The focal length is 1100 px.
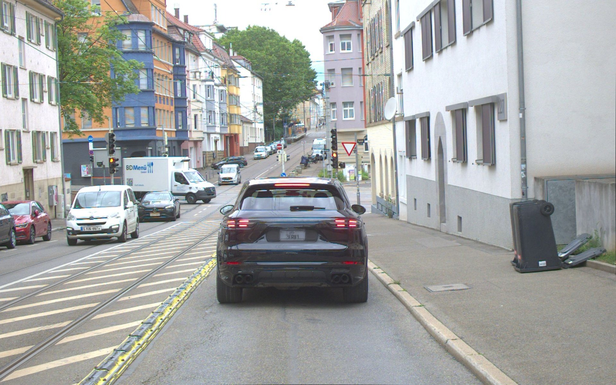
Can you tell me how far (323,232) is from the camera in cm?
1337

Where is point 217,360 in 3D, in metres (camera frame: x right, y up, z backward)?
(-0.81, -1.55, -9.96)

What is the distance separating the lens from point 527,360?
936cm

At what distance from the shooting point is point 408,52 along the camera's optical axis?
132ft

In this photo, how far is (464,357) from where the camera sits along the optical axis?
981 cm

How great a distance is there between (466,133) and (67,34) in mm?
37910

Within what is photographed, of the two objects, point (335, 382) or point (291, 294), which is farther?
point (291, 294)

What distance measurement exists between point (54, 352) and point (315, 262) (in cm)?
370

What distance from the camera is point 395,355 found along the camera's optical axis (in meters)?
10.4

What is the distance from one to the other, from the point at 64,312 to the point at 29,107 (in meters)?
38.1

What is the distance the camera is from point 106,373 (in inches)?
353

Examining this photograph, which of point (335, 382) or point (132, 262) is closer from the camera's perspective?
point (335, 382)

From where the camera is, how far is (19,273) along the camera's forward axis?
72.4 feet

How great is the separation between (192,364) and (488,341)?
287 cm

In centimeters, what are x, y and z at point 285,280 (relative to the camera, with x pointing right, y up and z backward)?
(-25, -111, -1330)

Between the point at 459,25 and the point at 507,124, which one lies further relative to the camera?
the point at 459,25

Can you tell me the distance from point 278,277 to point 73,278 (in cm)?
785

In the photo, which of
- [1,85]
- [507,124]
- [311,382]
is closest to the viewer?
[311,382]

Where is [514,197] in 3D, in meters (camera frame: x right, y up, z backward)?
(4.01, -0.16, -21.13)

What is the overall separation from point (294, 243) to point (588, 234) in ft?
22.9

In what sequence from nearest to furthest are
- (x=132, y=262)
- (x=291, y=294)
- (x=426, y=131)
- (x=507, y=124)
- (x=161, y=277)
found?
(x=291, y=294)
(x=161, y=277)
(x=507, y=124)
(x=132, y=262)
(x=426, y=131)

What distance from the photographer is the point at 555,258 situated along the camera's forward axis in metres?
16.2

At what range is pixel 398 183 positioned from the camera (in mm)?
46359
